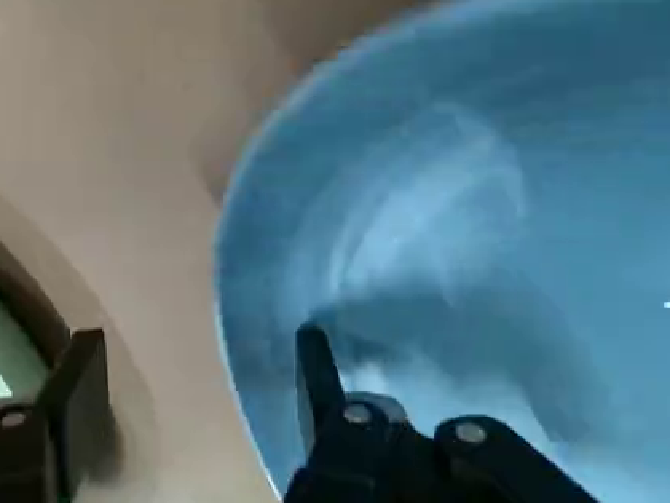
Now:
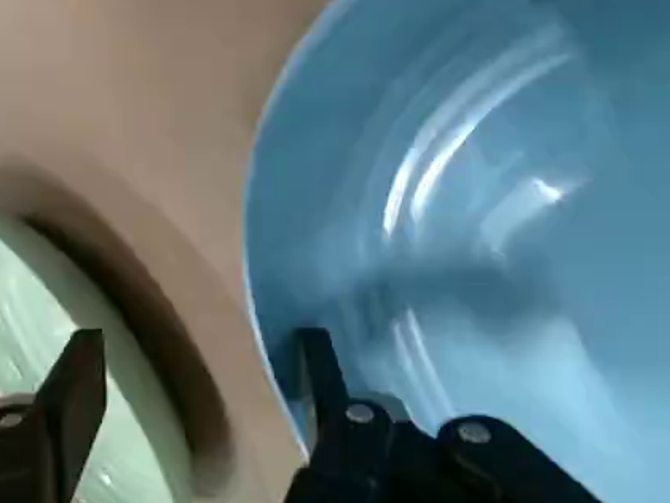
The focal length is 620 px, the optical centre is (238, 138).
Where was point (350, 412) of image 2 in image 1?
on the gripper
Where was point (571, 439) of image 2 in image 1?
hidden
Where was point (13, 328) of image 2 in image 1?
out of view
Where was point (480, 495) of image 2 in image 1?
on the gripper
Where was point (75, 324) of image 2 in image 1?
out of view
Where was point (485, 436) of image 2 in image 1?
on the gripper
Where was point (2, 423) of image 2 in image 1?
on the gripper
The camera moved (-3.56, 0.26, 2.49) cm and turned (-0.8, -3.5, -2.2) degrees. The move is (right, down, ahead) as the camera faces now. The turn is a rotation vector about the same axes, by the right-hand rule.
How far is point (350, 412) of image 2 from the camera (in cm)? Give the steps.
In image 1: it moves with the camera, so can't triangulate
Estimated depth ≈ 10.7 cm
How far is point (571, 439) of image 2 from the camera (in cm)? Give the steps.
In image 1: hidden, so can't triangulate
Estimated depth ≈ 13.1 cm
